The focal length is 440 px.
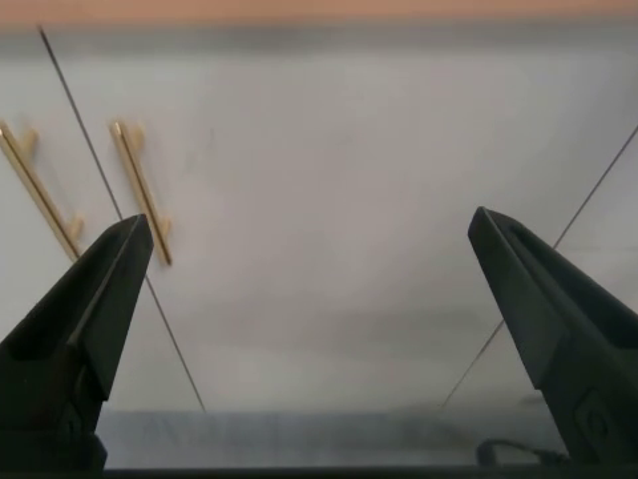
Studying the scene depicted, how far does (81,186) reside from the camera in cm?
34.0

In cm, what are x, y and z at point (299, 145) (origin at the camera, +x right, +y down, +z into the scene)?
(-1.5, -6.9, 32.2)

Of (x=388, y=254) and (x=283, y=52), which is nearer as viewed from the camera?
(x=283, y=52)

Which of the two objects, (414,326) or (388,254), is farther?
(414,326)

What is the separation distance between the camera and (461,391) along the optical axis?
765 millimetres

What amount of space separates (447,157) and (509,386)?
55.9 centimetres

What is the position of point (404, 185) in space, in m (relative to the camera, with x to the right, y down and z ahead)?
(0.069, -0.044, 0.362)

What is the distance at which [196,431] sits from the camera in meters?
0.888

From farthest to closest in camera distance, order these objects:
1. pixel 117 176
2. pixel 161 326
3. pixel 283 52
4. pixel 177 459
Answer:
pixel 177 459 > pixel 161 326 > pixel 117 176 > pixel 283 52

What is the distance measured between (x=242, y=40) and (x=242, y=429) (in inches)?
32.75

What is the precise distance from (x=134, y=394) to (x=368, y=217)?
0.573m

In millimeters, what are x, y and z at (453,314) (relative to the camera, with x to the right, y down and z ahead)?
(163, 91, 542)

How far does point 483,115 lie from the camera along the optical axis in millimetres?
312

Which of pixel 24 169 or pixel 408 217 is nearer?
pixel 24 169

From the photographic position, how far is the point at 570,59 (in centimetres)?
28.3

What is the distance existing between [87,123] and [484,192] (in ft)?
1.034

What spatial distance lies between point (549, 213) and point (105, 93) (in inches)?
14.72

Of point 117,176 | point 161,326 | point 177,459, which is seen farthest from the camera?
point 177,459

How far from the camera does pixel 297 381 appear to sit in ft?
2.297

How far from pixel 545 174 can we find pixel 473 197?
0.183 feet

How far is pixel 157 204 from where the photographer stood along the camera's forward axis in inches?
14.20

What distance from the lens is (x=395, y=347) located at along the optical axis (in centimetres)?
61.2

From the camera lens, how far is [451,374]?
702mm
